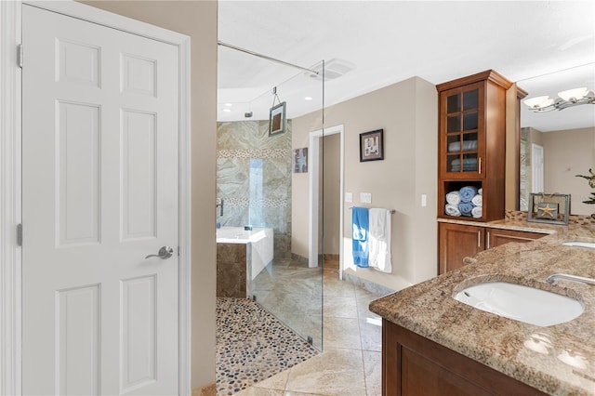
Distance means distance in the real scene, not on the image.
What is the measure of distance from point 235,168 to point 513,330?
2605 mm

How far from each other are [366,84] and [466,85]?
3.25 ft

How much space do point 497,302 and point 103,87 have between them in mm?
1916

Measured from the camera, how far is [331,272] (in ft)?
12.9

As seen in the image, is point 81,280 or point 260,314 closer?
point 81,280

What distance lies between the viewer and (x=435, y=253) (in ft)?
10.2

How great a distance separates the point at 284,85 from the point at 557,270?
2519 millimetres

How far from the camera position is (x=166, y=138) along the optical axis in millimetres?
1502

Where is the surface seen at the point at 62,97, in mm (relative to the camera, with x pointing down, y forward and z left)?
(-445, 1250, 1036)

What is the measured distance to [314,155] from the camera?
3344 millimetres

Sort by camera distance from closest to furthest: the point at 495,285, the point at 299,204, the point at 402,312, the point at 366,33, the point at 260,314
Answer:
1. the point at 402,312
2. the point at 495,285
3. the point at 366,33
4. the point at 260,314
5. the point at 299,204

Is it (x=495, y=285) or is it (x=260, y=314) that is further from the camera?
(x=260, y=314)

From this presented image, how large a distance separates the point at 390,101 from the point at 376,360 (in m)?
2.46

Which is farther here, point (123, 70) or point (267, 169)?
point (267, 169)

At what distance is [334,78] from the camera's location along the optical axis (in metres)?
2.88

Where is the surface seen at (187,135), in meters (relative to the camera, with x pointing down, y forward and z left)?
(-0.34, 1.54, 0.60)

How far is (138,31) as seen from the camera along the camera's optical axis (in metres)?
1.41

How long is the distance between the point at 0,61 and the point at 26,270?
2.80ft

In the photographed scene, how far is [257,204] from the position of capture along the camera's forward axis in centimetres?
305

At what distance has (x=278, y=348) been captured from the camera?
83.8 inches

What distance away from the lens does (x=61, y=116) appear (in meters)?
1.25

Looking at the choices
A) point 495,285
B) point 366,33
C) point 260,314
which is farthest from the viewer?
point 260,314

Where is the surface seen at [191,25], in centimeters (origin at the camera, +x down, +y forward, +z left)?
(-95, 156, 58)
